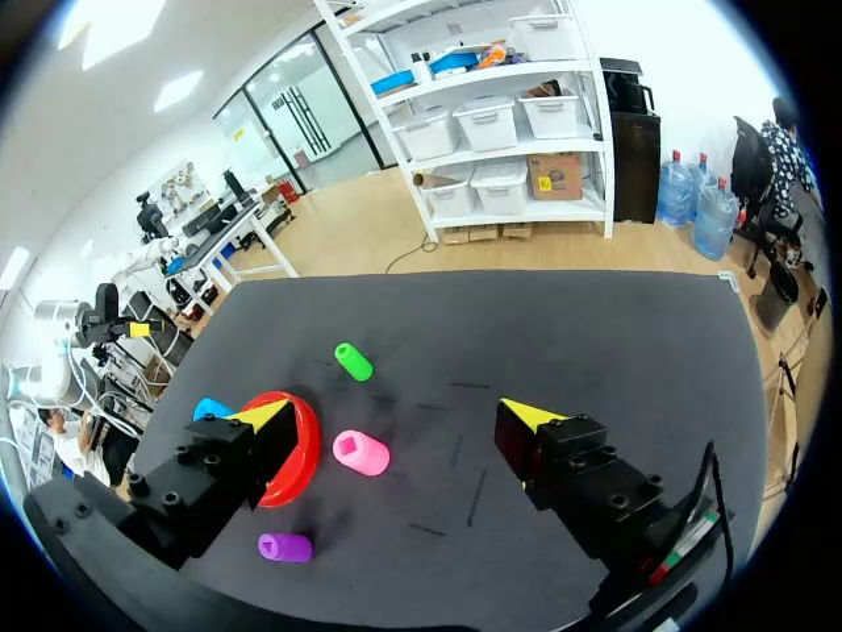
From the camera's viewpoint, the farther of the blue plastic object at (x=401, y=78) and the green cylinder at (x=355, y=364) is the blue plastic object.
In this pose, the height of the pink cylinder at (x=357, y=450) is 5.5 cm.
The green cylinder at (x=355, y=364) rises 5.1 cm from the work surface.
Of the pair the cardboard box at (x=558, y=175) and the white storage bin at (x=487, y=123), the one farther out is the cardboard box.
